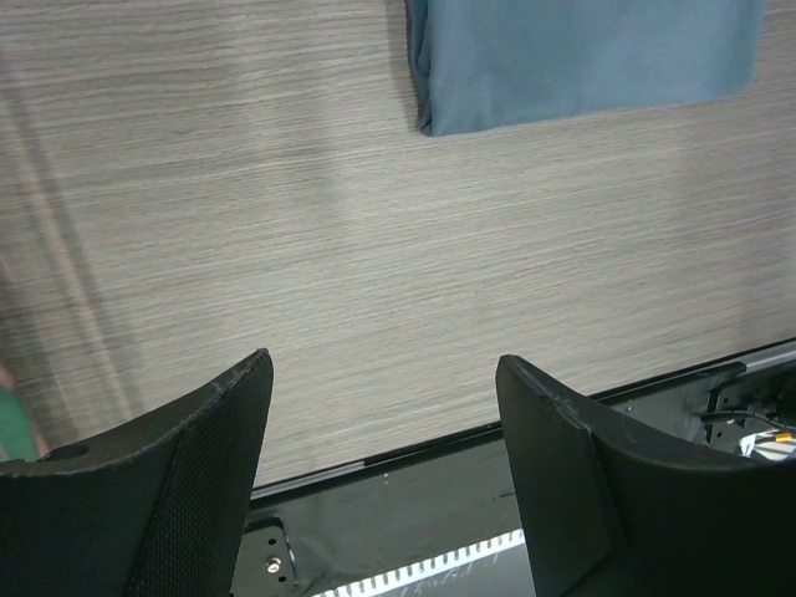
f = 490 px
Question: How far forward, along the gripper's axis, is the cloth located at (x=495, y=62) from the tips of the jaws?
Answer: Roughly 0.222 metres.

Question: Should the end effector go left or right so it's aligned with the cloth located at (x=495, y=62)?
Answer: It's right for the cloth located at (x=495, y=62).

